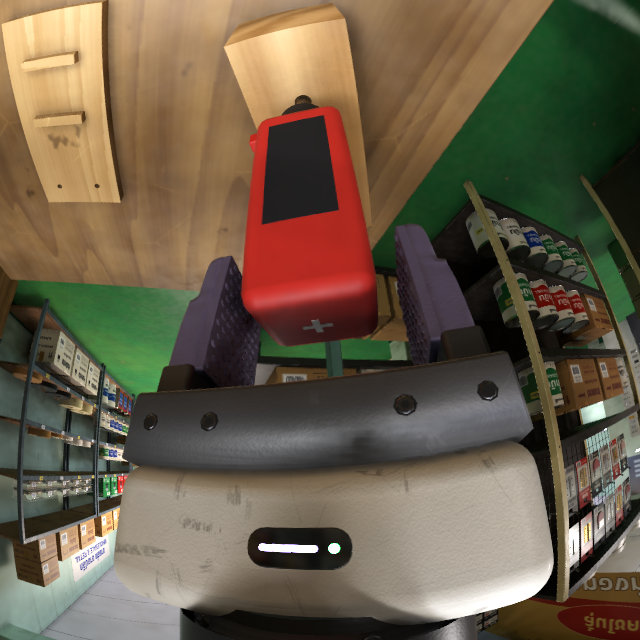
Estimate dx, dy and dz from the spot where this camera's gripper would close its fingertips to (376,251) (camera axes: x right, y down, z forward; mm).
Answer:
(335, -388, 1726)

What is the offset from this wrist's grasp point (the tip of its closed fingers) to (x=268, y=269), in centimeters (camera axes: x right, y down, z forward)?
(-1.6, 0.3, -3.5)

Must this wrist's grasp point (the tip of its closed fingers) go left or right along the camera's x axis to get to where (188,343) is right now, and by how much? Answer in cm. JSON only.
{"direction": "left", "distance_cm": 4.1}

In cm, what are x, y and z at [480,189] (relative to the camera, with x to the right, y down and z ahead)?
(81.4, -66.2, 139.6)

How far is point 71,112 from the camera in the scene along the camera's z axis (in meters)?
0.18

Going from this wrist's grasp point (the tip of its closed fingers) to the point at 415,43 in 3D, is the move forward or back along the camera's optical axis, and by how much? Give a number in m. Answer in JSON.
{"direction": "forward", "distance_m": 0.050}

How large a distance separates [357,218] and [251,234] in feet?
0.12

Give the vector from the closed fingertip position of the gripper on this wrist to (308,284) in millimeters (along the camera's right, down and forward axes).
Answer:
(-3, 8, -39)

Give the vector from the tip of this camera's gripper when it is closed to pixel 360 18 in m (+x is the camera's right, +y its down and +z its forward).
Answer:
(0.030, -0.207, 0.033)

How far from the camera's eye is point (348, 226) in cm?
9.6

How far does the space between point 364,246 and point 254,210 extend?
0.04 metres

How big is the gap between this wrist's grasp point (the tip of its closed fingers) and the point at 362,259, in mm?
41

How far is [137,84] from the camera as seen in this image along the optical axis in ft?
0.62

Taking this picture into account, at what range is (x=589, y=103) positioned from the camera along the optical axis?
82.5cm

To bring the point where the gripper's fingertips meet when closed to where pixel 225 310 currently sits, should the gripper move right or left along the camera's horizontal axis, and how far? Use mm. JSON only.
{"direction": "left", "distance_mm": 33}

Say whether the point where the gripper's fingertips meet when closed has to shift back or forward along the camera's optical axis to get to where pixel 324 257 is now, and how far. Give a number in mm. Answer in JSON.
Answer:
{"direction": "back", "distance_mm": 37}

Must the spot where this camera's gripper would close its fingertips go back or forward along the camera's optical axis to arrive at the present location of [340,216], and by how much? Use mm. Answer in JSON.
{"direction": "back", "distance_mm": 32}

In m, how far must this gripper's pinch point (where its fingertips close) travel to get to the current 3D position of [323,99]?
0.13

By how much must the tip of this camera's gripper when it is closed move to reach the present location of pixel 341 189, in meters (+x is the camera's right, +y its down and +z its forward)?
(0.007, -0.026, -0.027)

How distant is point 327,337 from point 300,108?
122 mm
